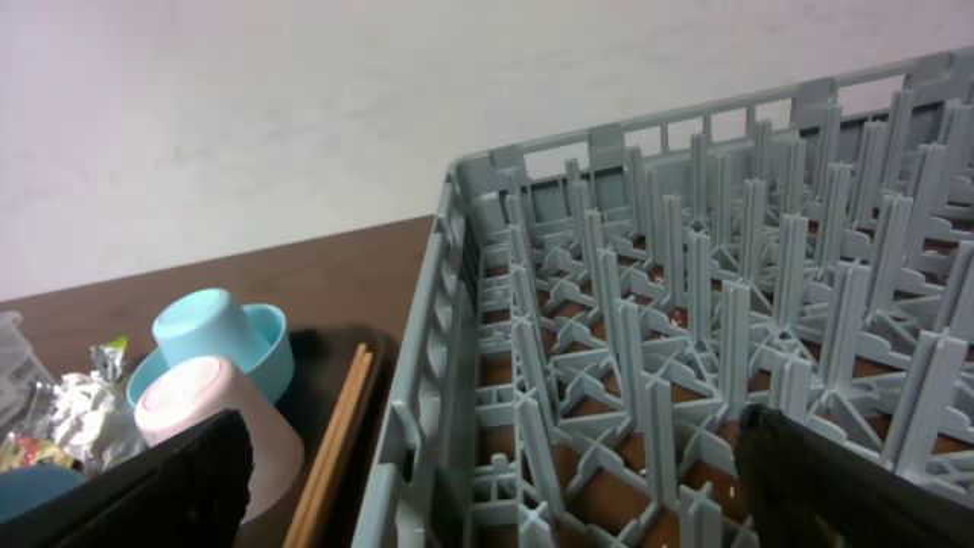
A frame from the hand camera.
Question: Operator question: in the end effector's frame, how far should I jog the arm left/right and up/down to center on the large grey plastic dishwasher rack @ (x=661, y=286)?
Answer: Go 137 mm to the right and 98 mm down.

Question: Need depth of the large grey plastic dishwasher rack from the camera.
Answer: Maybe 383 mm.

